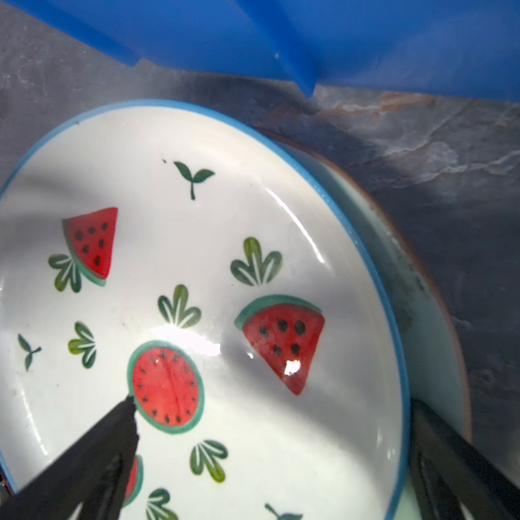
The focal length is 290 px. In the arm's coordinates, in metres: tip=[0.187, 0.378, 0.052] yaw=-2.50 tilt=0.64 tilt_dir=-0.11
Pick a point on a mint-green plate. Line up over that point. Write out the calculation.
Mint-green plate: at (429, 342)
Where the gripper would land: (291, 388)
Offset right in the picture ≈ 0.046 m
Offset up in the picture ≈ 0.024 m
Picture right, in the arm's axes = (cos(yaw), sin(yaw)) = (cos(-2.50), sin(-2.50)) = (-0.801, -0.598)
Picture up, in the arm's axes = (-sin(yaw), cos(yaw)) = (0.598, -0.801)
Move = offset right · picture right + offset up · picture up = 0.046 · (-0.801, -0.598) + 0.024 · (0.598, -0.801) = (-0.022, -0.047) m
New position = tip + move = (0.187, 0.378) + (-0.022, -0.047) = (0.165, 0.331) m
Length of the move = √((-0.022)² + (-0.047)²) = 0.052 m
Lined up before the move (within 0.02 m)? 0.052 ≥ 0.02, so no
